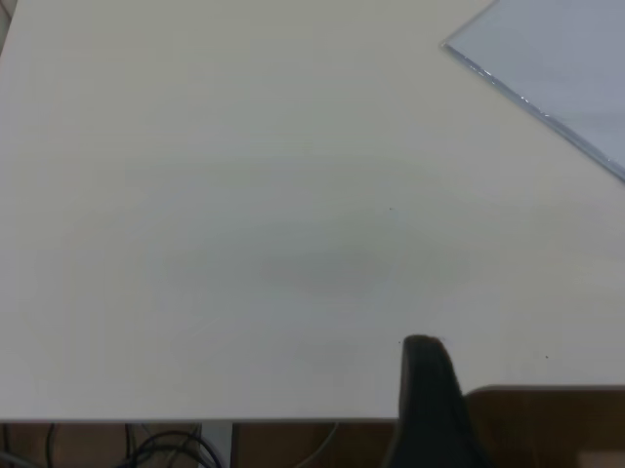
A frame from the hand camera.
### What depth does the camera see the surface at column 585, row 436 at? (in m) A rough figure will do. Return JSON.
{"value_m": 1.20}

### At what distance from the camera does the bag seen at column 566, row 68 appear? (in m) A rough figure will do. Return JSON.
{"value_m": 0.59}

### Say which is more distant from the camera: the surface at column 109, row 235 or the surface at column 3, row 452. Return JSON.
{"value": "surface at column 3, row 452"}

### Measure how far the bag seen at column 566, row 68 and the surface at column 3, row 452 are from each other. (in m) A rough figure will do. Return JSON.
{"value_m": 1.24}

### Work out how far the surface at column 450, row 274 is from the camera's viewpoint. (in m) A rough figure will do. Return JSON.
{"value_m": 0.49}

